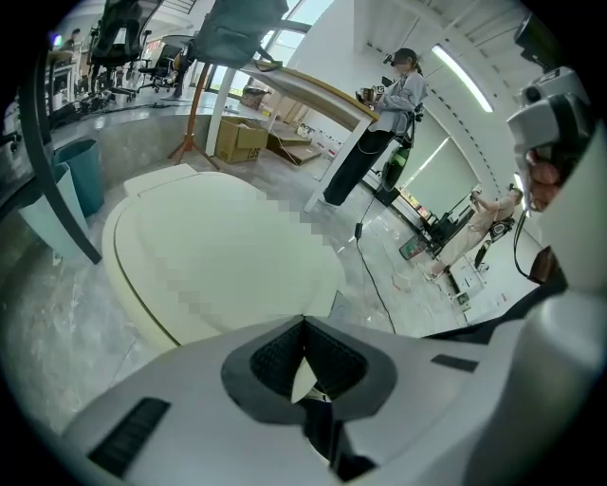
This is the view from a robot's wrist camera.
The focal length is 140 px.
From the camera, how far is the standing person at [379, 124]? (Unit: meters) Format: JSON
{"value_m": 0.75}

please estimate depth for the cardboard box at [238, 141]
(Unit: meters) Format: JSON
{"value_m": 0.88}

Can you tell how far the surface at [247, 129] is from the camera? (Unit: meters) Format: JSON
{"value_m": 0.86}

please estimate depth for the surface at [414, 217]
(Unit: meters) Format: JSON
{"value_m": 3.27}

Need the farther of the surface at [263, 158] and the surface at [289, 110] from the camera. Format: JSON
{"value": "surface at [289, 110]"}

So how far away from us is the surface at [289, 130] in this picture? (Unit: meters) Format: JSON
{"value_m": 2.38}

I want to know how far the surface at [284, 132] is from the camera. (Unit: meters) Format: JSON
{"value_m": 1.96}

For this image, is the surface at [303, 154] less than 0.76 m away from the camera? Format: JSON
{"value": false}

